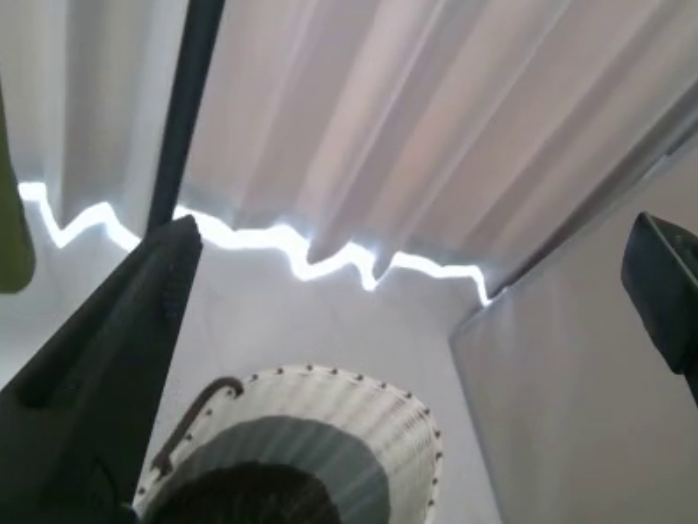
Of the spot at [489, 21] and the spot at [349, 146], the more distant from the viewpoint is the spot at [349, 146].
The distance of the spot at [169, 194] from the spot at [349, 146] is about 80.2 cm.
The spot at [489, 21] and the spot at [204, 468] sit about 90.6 cm from each other.
The depth of the spot at [447, 366] is 147.8 cm.
From the viewpoint of this photo, the spot at [192, 426] is 67.0 cm away.
